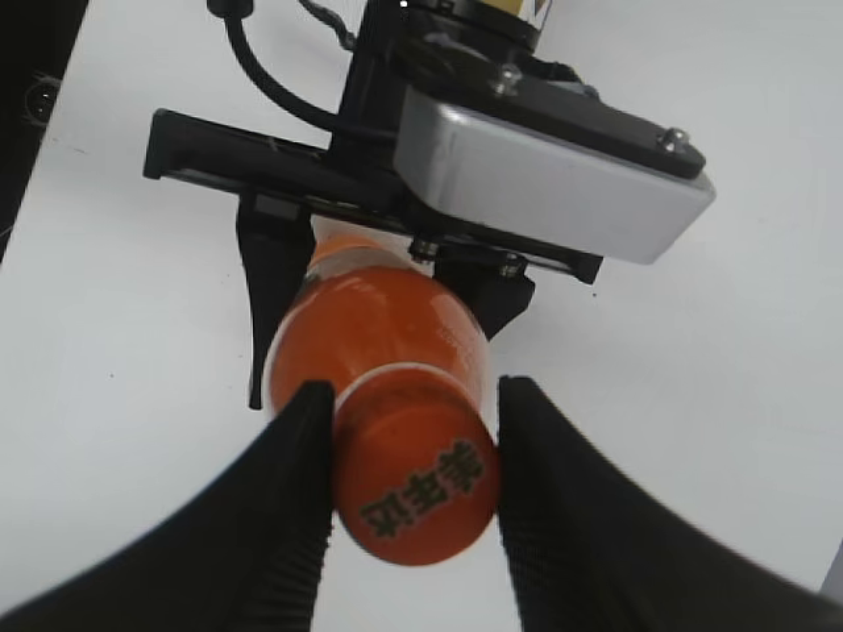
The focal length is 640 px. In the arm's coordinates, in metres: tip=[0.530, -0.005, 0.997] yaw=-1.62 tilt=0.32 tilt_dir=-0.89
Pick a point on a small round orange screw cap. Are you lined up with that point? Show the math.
Small round orange screw cap: pixel (418, 491)
Going straight down, the gripper lands at: (418, 427)
Error right in the image ≈ -0.005 m
Error up in the image ≈ -0.002 m
Image right, in the arm's axes = (cos(yaw), sin(yaw)) = (cos(-1.62), sin(-1.62)) = (-0.049, -0.999)
Image up, in the arm's axes = (-sin(yaw), cos(yaw)) = (0.999, -0.049)
Move = error right * image right + error up * image up = -0.005 * (-0.049, -0.999) + (-0.002) * (0.999, -0.049) = (-0.002, 0.005) m
Goal = tip + move = (0.530, -0.005) + (-0.002, 0.005) = (0.528, 0.000) m
Distance to move = sqrt((-0.002)^2 + 0.005^2) = 0.005 m
Lined up (within 0.02 m)? 0.005 < 0.02, so yes
